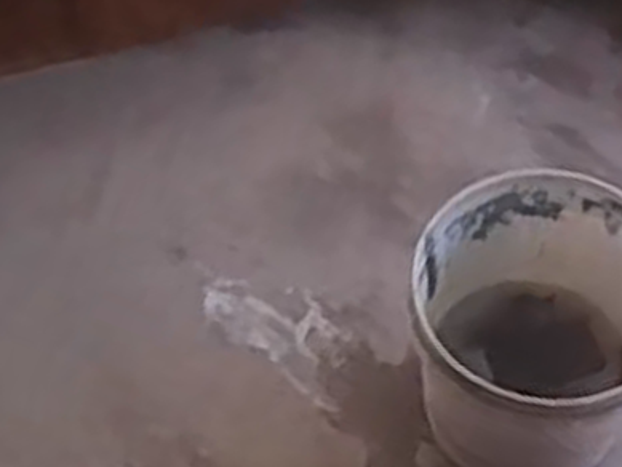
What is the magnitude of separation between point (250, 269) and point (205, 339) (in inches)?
4.87

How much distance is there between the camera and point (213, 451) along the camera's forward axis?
1592 millimetres

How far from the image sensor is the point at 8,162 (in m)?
1.815

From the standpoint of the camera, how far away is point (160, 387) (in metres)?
1.644

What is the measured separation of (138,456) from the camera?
159.0cm

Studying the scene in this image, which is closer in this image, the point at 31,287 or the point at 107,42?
the point at 31,287

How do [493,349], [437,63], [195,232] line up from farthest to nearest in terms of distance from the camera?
[437,63], [195,232], [493,349]

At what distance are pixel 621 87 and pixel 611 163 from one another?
12.7 centimetres

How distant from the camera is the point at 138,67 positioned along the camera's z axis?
1914 mm

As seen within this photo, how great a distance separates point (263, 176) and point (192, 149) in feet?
0.371

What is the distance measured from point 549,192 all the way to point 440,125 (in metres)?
0.356

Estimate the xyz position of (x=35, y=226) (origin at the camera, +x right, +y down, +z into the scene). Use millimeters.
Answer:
(-379, -10, 1760)

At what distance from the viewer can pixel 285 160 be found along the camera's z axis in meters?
1.821

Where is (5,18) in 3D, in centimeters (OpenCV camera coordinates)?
(-44.9, -31.6, 188.7)

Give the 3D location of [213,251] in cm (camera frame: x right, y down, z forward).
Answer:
(-13.4, 2.5, 174.8)

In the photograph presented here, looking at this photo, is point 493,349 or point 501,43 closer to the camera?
point 493,349

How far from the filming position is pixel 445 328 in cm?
161.5

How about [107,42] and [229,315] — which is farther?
[107,42]

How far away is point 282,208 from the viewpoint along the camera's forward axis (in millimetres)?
1779

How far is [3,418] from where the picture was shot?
1.614 meters

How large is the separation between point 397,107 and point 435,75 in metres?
0.090

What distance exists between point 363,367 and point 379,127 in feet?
1.269

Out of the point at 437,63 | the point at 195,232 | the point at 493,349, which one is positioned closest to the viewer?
the point at 493,349
